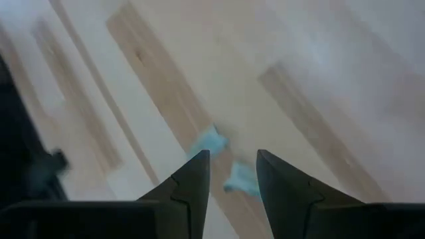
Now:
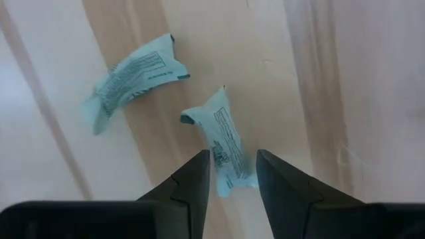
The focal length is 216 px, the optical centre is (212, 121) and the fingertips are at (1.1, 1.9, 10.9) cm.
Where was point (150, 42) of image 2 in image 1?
[205, 131]
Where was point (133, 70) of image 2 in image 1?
[200, 149]
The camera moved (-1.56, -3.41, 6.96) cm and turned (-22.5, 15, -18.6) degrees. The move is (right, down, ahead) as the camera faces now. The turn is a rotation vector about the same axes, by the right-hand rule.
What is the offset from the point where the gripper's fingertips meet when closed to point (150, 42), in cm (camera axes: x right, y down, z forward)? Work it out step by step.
Match in image 1: (205, 131)
Lens distortion: small, but there's too little parallax to triangulate reliably
Depth ≈ 9.4 cm
Right of the camera = (x − centre x) × depth / focal length = (150 − 212) × 9.4 / 216 = -2.7 cm
Down from the camera = (y − centre y) × depth / focal length = (42 − 121) × 9.4 / 216 = -3.4 cm
From the fingertips = (right, down, depth) − fingertips = (-2.7, -3.4, 9.4) − (1.1, 1.9, 10.9) = (-3.8, -5.3, -1.5) cm
Would closing now pinch that exact spot? no
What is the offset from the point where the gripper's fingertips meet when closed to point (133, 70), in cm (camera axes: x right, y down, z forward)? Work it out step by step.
Match in image 1: (200, 149)
Lens distortion: small
Corrected for the turn = (200, 149) rotated by (22.5, -15, 18.6) degrees = (145, 47)
Disparity in y = 47 − 70 = -23 px
Pixels from centre = 47 − 121 = -74 px
Depth = (focal length × move down − pixels from centre × move ahead) / disparity = (216 × (-3.41) − (-74) × 6.96) / (-23) = (-736.56 − (-515.04)) / (-23) = -221.52 / (-23) = 9.6 cm
Right of the camera = (x − centre x) × depth / focal length = (133 − 212) × 9.6 / 216 = -3.5 cm
Down from the camera = (y − centre y) × depth / focal length = (70 − 121) × 9.6 / 216 = -2.3 cm
From the fingertips = (right, down, depth) − fingertips = (-3.5, -2.3, 9.6) − (1.1, 1.9, 10.9) = (-4.6, -4.2, -1.3) cm
Would closing now pinch that exact spot? no
